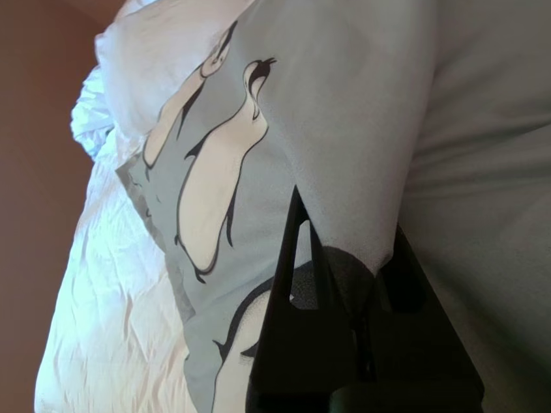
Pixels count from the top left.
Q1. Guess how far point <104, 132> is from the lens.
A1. Approx. 1.625m

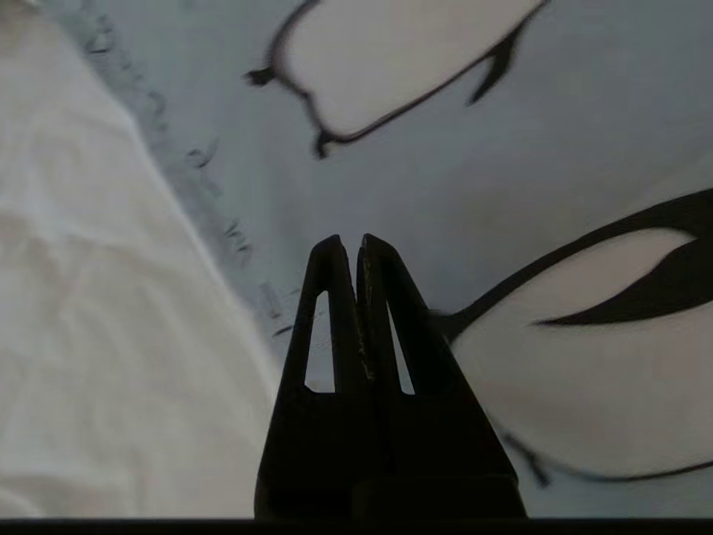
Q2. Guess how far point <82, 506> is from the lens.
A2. Approx. 0.313m

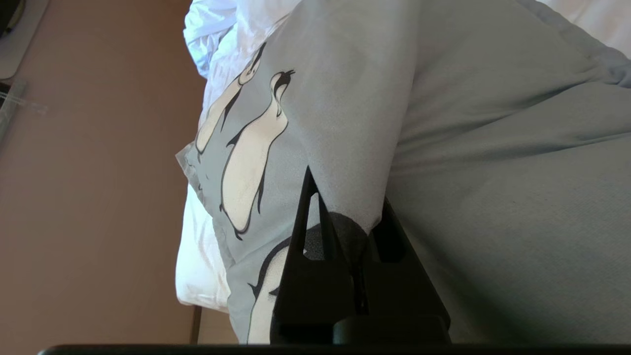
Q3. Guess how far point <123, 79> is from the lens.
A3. Approx. 1.812m

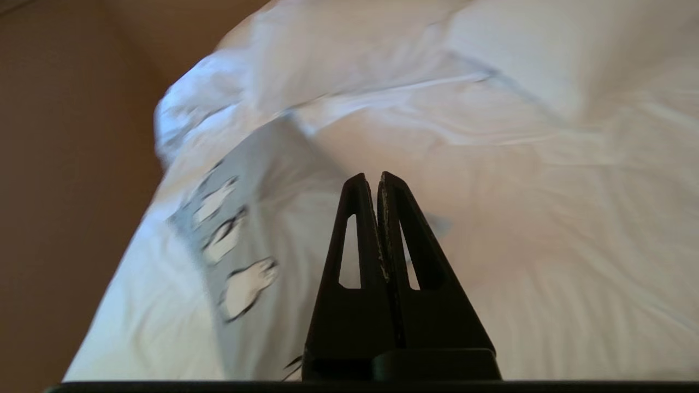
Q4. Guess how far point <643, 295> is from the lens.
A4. Approx. 0.444m

